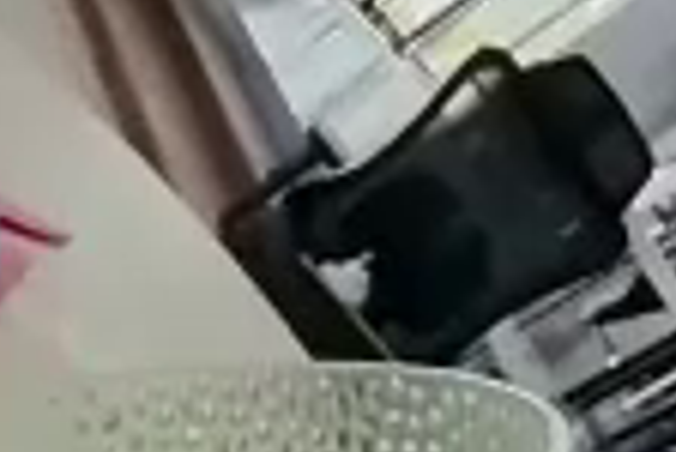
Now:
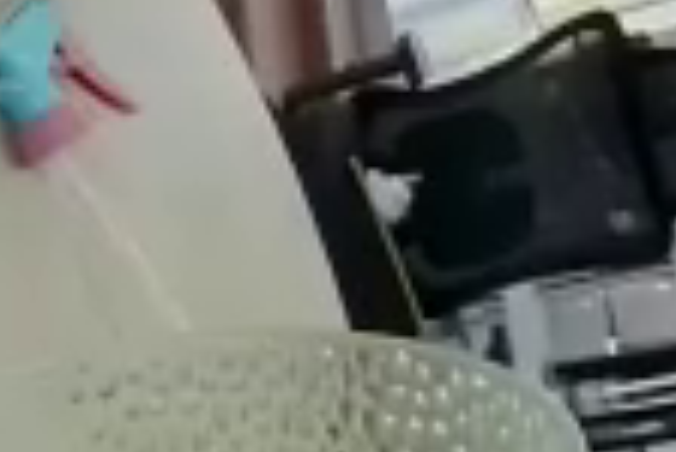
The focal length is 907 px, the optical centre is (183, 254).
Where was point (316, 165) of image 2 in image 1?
[267, 267]
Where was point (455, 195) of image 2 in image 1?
[412, 263]
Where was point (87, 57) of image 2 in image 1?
[9, 203]
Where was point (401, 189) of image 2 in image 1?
[357, 272]
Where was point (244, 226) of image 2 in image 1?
[205, 324]
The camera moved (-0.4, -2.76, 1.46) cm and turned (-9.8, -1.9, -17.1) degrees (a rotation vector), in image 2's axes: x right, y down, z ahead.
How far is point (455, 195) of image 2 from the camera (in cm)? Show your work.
Match in image 1: (412, 263)
Lens distortion: small
Corrected for the turn = (412, 263) rotated by (9.8, 1.9, 17.1) degrees = (456, 181)
Shift in y = 181 - 195 = -14 px
Pixels from centre = 181 - 254 = -73 px
Depth = (focal length · move down - pixels from centre · move ahead) / shift = (907 · (-2.76) - (-73) · 1.46) / (-14) = (-2503.32 - (-106.58)) / (-14) = -2396.74 / (-14) = 171.2 cm
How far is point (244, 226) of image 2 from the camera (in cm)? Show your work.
Match in image 1: (205, 324)
Lens distortion: small
Corrected for the turn = (205, 324) rotated by (9.8, 1.9, 17.1) degrees = (236, 179)
Shift in y = 179 - 226 = -47 px
Pixels from centre = 179 - 254 = -75 px
Depth = (focal length · move down - pixels from centre · move ahead) / shift = (907 · (-2.76) - (-75) · 1.46) / (-47) = (-2503.32 - (-109.5)) / (-47) = -2393.82 / (-47) = 50.9 cm
